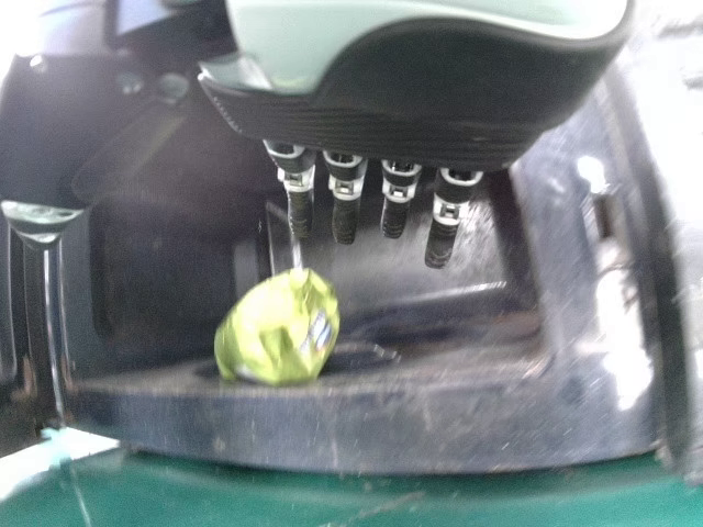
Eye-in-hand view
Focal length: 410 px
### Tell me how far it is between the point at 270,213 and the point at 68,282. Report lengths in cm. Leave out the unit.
28

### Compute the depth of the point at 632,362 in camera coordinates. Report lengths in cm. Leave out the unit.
12

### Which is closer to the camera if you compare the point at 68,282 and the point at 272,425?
point at 272,425

